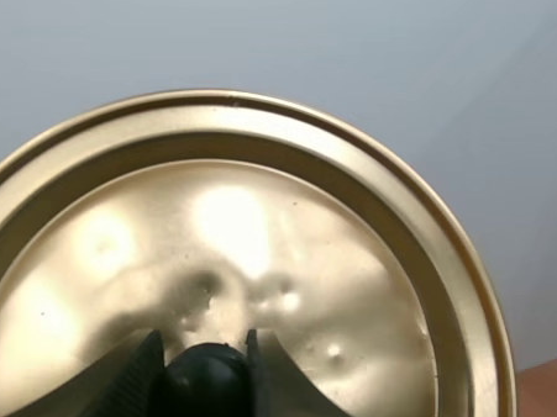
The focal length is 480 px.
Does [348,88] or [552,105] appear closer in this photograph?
[348,88]

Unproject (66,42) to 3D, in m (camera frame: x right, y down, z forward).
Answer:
(-0.173, -0.136, 0.389)

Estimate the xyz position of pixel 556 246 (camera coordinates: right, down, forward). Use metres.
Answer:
(0.384, 0.053, 0.676)

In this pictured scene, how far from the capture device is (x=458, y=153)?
0.570m

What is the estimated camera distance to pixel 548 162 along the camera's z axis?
24.66 inches

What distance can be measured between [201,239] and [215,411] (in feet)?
0.189

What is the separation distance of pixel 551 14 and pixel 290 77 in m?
0.327

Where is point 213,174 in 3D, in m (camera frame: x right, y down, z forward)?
(-0.022, -0.011, 0.160)

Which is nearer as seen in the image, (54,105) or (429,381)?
(429,381)

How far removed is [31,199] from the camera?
143mm

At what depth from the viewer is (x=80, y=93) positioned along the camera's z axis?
40.4 cm

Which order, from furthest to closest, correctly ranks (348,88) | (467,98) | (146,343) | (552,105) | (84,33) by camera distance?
(552,105) → (467,98) → (348,88) → (84,33) → (146,343)

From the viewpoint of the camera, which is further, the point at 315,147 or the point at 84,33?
the point at 84,33

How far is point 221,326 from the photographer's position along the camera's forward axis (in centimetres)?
14.6

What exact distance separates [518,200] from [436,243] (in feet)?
1.763

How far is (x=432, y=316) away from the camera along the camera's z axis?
15.4cm

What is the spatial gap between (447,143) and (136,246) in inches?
18.97

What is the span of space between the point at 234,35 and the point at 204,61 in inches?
1.41

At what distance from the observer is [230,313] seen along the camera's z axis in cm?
14.8

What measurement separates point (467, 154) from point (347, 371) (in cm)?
48.5

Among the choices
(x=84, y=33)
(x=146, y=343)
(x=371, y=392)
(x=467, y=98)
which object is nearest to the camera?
(x=146, y=343)

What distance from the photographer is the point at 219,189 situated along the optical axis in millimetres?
158

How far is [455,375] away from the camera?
0.482ft
